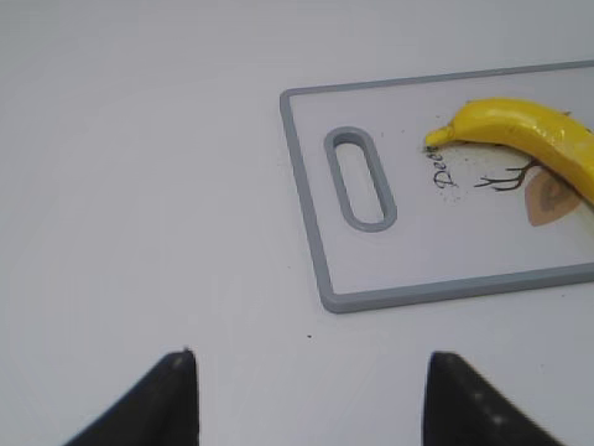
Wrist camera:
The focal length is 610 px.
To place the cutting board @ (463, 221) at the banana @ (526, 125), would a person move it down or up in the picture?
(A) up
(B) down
(A) up

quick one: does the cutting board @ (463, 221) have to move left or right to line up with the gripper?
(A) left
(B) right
(A) left

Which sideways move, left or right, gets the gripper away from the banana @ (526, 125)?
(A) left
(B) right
(A) left

